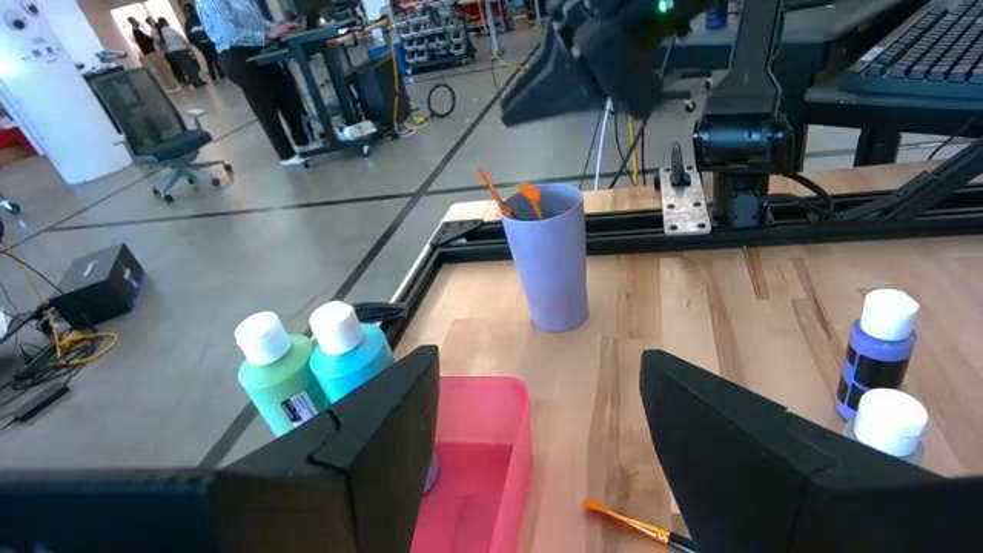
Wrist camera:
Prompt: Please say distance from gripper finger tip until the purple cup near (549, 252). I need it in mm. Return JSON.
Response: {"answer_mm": 338}

